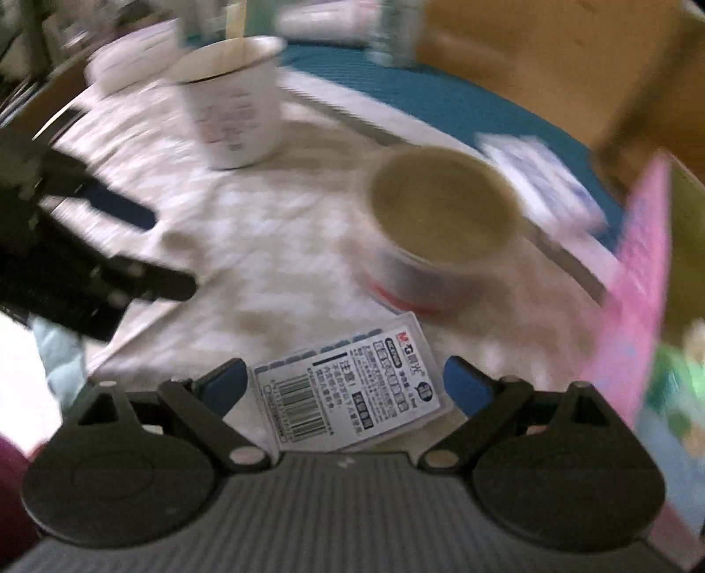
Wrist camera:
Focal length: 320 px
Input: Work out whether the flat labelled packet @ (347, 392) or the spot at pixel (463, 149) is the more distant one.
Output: The spot at pixel (463, 149)
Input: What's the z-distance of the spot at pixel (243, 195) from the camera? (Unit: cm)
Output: Around 23.3 centimetres
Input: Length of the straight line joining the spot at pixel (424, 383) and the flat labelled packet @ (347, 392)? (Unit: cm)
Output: Around 4.1 centimetres
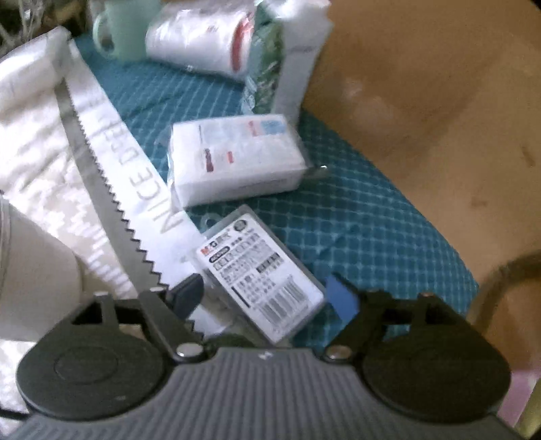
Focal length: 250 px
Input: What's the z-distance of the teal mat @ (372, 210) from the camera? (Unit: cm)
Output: Around 19.1 centimetres
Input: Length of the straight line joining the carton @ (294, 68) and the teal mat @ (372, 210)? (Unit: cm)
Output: Around 12.7 centimetres
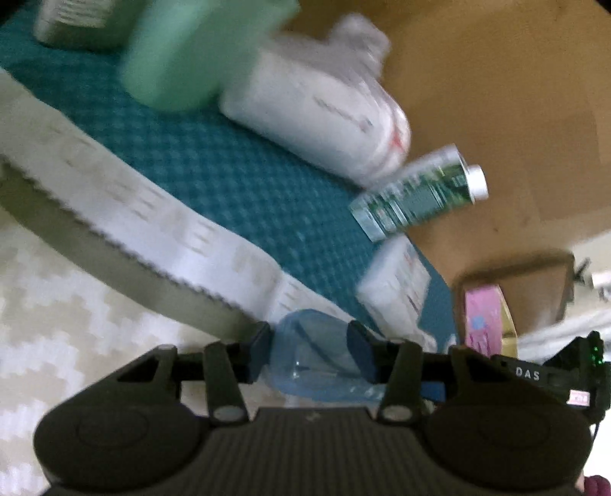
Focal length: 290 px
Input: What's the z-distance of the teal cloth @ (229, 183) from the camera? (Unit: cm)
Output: Around 12.6 centimetres
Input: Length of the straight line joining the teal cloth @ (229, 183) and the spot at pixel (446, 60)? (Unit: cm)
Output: Around 23.0 centimetres
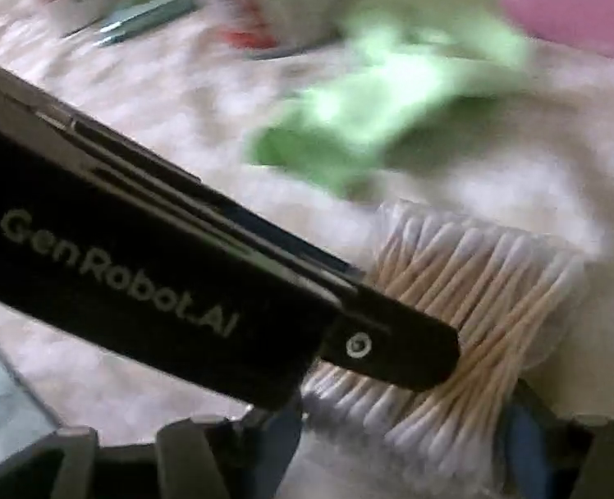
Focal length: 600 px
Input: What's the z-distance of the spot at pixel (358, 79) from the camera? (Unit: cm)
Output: Around 21.6 centimetres
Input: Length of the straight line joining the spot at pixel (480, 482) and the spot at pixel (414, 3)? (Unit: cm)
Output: Around 21.3 centimetres
